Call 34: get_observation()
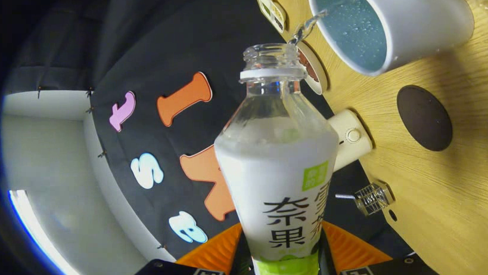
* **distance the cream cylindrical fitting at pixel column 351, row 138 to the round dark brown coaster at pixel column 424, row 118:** 19 cm
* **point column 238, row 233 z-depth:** 12 cm
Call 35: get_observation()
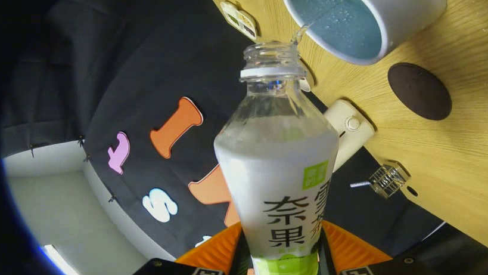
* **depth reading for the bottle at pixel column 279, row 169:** 7 cm
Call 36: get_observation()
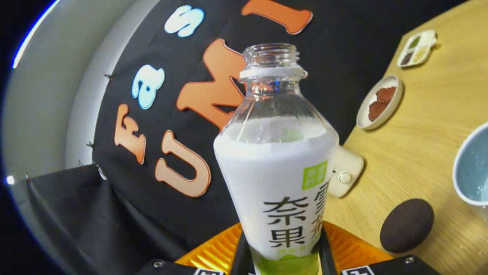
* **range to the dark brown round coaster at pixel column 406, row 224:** 16 cm
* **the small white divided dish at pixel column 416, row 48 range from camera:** 33 cm
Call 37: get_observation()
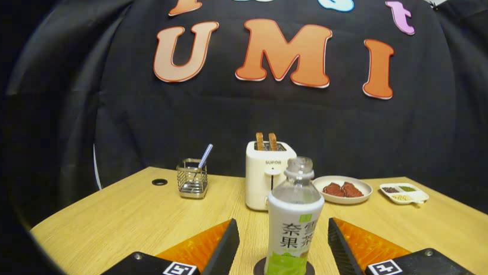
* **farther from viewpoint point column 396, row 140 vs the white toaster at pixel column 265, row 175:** point column 396, row 140
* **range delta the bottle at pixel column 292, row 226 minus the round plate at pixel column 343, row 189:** -30 cm
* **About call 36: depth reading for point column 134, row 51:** 86 cm
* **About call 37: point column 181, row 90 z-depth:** 68 cm
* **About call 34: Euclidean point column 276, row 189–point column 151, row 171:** 96 cm
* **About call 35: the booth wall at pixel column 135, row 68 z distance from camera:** 82 cm
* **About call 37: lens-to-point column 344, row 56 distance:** 60 cm
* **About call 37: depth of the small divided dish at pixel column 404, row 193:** 39 cm
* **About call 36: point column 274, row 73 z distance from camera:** 8 cm
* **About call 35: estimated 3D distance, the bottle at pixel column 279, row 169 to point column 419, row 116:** 28 cm
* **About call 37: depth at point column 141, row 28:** 69 cm
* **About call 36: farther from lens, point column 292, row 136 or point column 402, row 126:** point column 402, row 126
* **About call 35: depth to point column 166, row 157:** 80 cm
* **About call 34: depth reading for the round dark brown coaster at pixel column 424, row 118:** 16 cm
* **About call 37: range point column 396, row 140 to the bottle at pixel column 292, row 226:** 74 cm
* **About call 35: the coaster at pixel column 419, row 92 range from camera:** 16 cm
